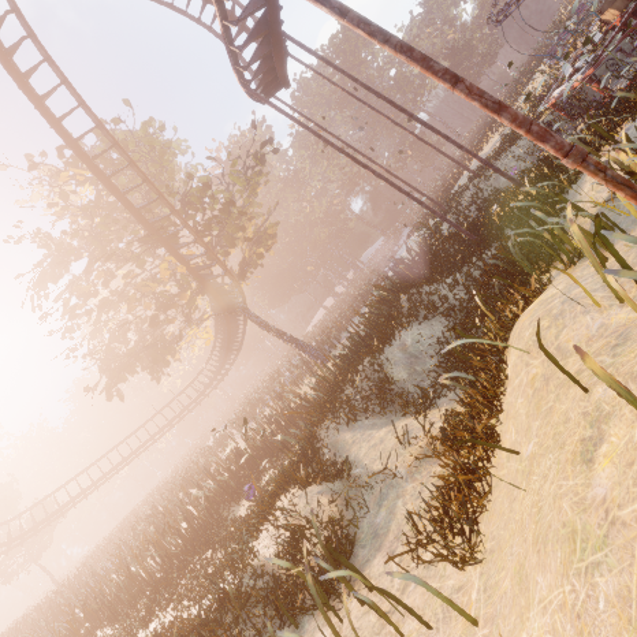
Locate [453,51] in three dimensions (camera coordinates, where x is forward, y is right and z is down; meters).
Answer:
(52.25, 16.75, -33.45)

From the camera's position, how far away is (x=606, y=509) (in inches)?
117

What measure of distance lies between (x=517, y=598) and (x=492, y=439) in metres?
2.38

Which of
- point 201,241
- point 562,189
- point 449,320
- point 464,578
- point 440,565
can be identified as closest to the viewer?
point 464,578

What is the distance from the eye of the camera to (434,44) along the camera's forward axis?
60784 mm

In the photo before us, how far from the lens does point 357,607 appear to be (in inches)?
247

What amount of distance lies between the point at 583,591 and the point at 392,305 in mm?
11670

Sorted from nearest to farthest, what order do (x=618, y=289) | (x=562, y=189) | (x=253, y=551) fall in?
(x=618, y=289), (x=253, y=551), (x=562, y=189)

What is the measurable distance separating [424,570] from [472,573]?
90 cm

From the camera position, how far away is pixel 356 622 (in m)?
6.07

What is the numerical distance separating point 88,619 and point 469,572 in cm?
1714

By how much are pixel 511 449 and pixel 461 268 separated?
8.56 metres

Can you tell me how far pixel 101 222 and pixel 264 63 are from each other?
1151cm

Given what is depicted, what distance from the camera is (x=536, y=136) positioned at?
4195 millimetres

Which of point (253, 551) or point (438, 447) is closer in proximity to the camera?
point (438, 447)

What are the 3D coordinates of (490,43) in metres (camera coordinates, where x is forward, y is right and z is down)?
(49.74, 20.29, -32.76)

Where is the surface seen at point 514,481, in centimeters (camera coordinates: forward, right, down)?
(507, 213, 175)

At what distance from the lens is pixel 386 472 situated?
27.4ft

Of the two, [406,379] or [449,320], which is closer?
[406,379]

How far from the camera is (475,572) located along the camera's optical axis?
16.5 ft

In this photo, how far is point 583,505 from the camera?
3.20 meters

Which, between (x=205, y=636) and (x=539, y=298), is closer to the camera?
(x=539, y=298)

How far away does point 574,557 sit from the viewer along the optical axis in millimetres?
3089
